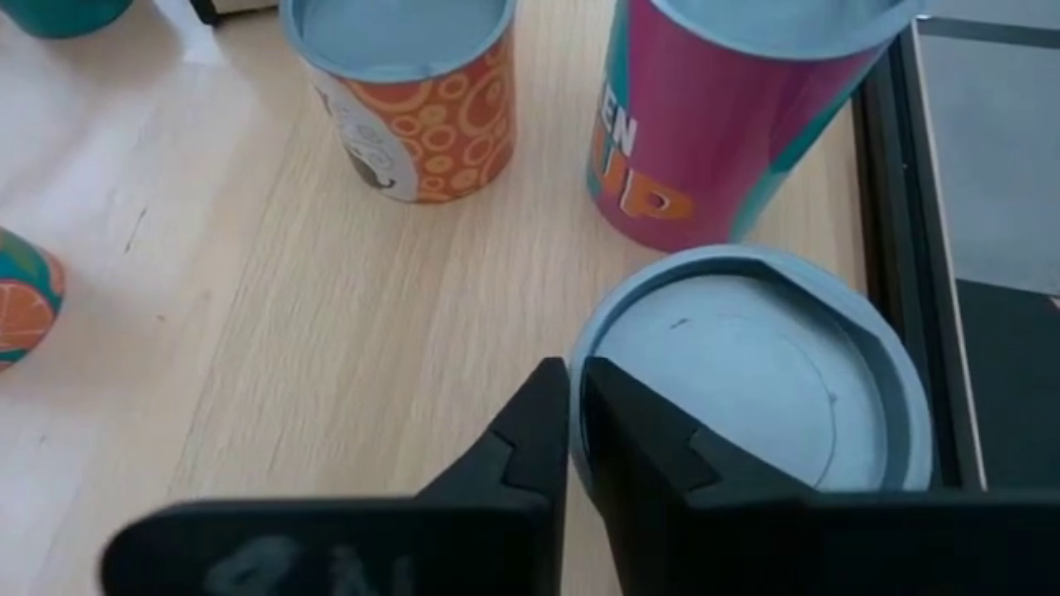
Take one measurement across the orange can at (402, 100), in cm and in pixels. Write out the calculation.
Actual size ≈ 5.6 cm
Opposite edges: (323, 100), (514, 100)
Size in pixels = 514 − 323 = 191 px
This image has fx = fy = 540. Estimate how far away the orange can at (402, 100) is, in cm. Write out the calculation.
Distance from the camera = focal length × actual size / size in pixels = 540 × 5.6 / 191 = 15.8 cm
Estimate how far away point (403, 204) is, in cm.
18.7
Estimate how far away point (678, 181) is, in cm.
14.6
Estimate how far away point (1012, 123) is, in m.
1.268
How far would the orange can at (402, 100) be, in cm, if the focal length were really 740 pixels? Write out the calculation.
Distance from the camera = focal length × actual size / size in pixels = 740 × 5.6 / 191 = 21.7 cm
